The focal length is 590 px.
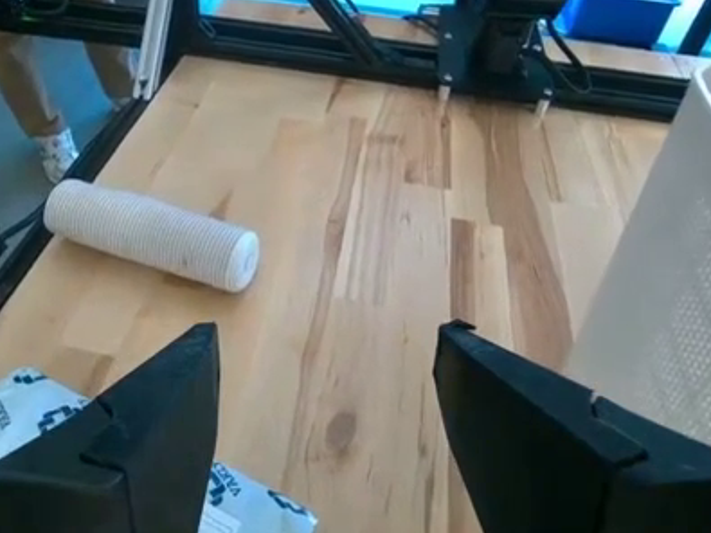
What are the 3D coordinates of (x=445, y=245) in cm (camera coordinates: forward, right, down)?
(49.3, 7.2, -1.7)

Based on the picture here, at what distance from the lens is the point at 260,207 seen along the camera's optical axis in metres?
0.495

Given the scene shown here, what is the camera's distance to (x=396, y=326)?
426 mm

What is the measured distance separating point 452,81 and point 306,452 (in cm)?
45.2

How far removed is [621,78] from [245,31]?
445 millimetres

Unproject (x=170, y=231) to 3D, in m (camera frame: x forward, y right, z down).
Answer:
(0.401, -0.132, -0.025)

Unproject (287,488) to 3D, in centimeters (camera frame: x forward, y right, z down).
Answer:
(33.1, -4.0, 12.6)

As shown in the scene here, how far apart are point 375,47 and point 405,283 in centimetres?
32.8

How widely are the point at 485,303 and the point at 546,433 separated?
1.271 feet

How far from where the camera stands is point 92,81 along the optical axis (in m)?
2.015

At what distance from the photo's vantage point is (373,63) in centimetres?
66.0

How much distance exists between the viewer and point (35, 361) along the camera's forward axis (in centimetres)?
36.0

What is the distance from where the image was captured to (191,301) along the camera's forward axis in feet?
1.358

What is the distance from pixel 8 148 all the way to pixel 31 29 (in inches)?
53.03

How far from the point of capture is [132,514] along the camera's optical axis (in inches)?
2.32

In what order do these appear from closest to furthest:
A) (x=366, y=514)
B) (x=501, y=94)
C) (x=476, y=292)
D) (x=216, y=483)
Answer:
(x=216, y=483) < (x=366, y=514) < (x=476, y=292) < (x=501, y=94)

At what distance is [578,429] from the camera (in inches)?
2.75

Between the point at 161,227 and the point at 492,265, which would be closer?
the point at 161,227

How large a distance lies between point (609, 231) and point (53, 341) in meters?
0.458

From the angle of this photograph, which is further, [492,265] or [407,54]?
[407,54]

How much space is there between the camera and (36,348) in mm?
367

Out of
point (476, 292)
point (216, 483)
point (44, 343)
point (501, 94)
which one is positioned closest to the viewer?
point (216, 483)
